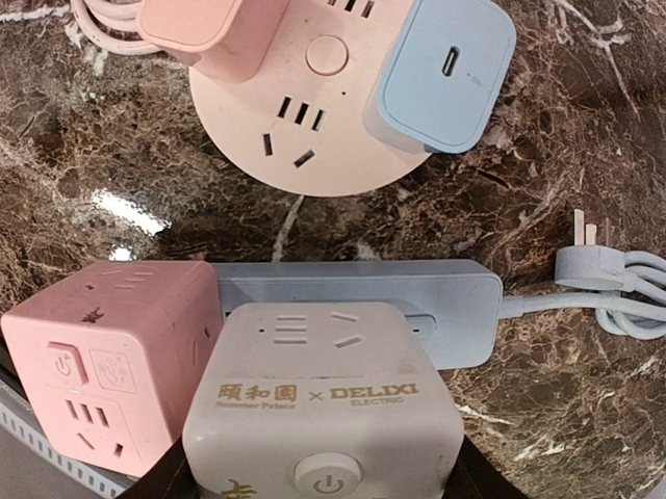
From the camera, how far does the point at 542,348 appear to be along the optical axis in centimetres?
16.9

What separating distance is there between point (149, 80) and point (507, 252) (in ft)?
0.61

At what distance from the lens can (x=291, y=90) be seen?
0.372 ft

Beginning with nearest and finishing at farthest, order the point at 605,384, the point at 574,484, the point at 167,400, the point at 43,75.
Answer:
the point at 167,400
the point at 43,75
the point at 605,384
the point at 574,484

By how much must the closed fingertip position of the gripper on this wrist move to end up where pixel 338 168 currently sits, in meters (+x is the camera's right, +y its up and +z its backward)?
(0.005, 0.080, -0.026)

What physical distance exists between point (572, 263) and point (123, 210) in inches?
8.33

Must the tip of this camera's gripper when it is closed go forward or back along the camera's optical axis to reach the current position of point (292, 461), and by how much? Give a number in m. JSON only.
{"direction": "back", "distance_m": 0.035}

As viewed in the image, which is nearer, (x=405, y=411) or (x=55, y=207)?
(x=405, y=411)

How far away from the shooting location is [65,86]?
5.48 inches

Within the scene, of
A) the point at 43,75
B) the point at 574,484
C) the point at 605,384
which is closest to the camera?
the point at 43,75

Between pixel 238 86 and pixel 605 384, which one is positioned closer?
pixel 238 86

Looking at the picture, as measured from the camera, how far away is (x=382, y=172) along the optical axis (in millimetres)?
119

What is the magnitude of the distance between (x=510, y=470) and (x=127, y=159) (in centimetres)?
30.4

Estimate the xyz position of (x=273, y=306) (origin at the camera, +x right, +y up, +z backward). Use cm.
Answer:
(-1.5, -1.7, -10.5)

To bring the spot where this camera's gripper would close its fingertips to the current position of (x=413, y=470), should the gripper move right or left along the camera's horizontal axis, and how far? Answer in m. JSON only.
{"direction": "right", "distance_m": 0.018}

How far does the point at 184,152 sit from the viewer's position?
0.486 ft

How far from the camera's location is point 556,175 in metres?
0.14

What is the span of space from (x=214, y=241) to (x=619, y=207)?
21.1 cm

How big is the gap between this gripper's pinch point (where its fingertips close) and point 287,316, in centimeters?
3.5

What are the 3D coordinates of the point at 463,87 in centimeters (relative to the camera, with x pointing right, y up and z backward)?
(3.3, 3.8, -7.3)

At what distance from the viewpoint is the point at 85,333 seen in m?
0.08

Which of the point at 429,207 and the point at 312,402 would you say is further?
the point at 429,207

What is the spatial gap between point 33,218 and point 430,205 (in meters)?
0.21

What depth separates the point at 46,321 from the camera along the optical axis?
0.08 metres

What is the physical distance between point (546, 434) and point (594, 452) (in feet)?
0.24

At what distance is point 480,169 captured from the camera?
146 mm

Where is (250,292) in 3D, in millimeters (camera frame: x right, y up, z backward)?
(-28, -16, -134)
